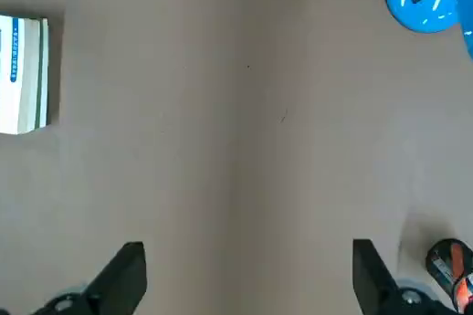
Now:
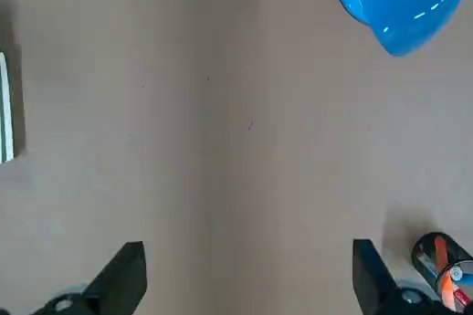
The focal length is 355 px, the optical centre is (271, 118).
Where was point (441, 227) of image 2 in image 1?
[457, 235]
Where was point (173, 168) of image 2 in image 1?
[203, 152]
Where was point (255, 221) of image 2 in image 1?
[277, 212]
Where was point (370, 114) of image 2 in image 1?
[401, 118]
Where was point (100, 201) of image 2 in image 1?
[127, 177]
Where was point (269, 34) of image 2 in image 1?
[313, 29]
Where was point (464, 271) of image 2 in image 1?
out of view
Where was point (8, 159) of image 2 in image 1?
[41, 126]
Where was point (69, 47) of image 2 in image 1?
[114, 21]
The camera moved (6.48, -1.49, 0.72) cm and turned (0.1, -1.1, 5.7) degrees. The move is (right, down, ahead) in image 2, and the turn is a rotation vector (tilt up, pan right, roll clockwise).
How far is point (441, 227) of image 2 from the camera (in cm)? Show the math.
Match in image 1: (457, 235)
Lens distortion: small
With the camera's turn undone = (457, 235) rotated by (-0.1, 1.1, -5.7) degrees = (477, 217)
Parallax in x = 477 - 441 = 36 px
Pixels from centre = 477 - 271 = 206 px
Depth = (focal length * move right - pixels from centre * move ahead) / parallax = (355 * 6.48 - 206 * 0.72) / 36 = (2300.4 - 148.32) / 36 = 2152.08 / 36 = 59.8 cm
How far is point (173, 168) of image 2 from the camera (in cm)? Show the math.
Match in image 1: (203, 152)
Lens distortion: small
With the camera's turn undone = (203, 152) rotated by (-0.1, 1.1, -5.7) degrees = (214, 159)
Parallax in x = 214 - 173 = 41 px
Pixels from centre = 214 - 271 = -57 px
Depth = (focal length * move right - pixels from centre * move ahead) / parallax = (355 * 6.48 - (-57) * 0.72) / 41 = (2300.4 - (-41.04)) / 41 = 2341.44 / 41 = 57.1 cm
